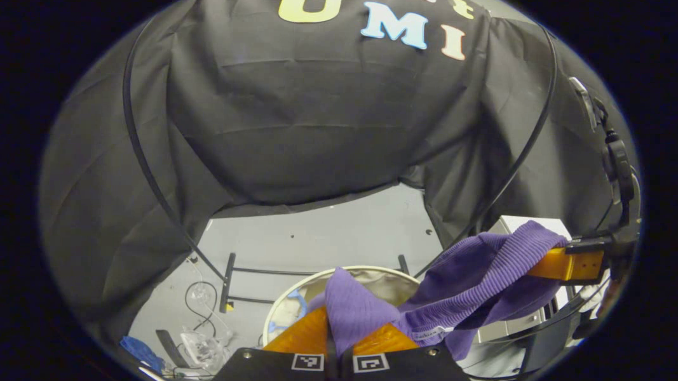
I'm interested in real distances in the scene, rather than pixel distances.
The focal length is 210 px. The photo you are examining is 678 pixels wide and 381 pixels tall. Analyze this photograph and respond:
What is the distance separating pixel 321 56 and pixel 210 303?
4.057ft

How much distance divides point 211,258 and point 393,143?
1.14m

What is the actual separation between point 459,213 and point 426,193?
1.090 feet

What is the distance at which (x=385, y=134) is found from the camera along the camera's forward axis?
1.04 meters

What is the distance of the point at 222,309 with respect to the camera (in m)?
0.54

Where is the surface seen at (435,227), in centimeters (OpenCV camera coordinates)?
(61.7, 26.0, 116.4)

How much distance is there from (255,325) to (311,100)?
1060 millimetres

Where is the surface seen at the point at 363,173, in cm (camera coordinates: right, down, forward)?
(14.4, -11.2, 116.4)

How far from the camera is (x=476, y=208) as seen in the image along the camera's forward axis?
97.0cm

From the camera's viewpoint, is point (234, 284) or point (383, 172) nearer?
point (234, 284)

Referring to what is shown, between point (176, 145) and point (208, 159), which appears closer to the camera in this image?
point (176, 145)

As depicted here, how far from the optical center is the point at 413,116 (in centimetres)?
100.7

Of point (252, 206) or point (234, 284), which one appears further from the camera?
point (252, 206)

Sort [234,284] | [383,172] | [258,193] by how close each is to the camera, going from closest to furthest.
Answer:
[234,284]
[258,193]
[383,172]

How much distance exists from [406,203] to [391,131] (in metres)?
0.57

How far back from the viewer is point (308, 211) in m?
1.09

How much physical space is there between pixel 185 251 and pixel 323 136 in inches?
35.84

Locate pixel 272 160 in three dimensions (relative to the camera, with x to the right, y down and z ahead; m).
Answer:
(-0.325, -0.167, 0.942)

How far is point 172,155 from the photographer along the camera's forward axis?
0.67 m

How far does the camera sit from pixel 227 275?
0.66 metres

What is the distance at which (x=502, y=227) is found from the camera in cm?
43.4

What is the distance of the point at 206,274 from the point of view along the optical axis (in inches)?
25.16

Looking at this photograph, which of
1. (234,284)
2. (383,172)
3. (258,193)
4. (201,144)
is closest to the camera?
(234,284)
